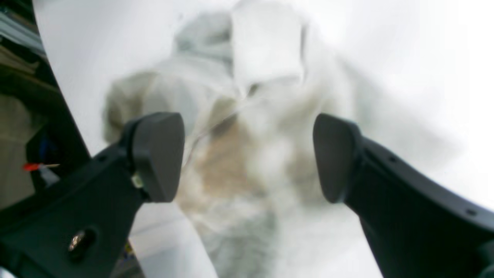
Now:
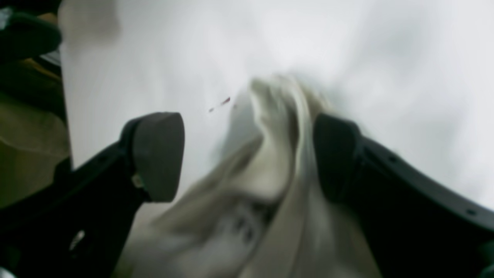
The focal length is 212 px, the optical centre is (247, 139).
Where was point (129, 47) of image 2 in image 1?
out of view
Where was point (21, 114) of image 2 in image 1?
out of view
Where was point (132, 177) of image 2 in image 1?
on the gripper
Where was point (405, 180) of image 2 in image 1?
on the gripper
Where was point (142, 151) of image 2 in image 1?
on the gripper
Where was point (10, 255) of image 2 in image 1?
on the gripper
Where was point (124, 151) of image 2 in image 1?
on the gripper
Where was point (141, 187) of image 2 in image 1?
on the gripper
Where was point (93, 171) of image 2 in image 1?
on the gripper
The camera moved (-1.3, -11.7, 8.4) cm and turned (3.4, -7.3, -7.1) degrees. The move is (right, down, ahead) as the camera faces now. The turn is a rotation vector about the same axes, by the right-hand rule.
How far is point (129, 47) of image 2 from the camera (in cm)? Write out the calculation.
In image 1: out of view, so can't triangulate
Estimated depth ≈ 26.2 cm
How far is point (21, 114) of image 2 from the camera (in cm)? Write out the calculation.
In image 1: out of view, so can't triangulate
Estimated depth ≈ 65.5 cm
